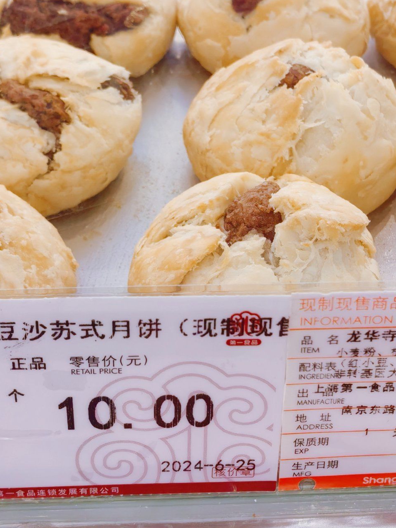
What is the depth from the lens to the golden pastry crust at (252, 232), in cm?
24.3
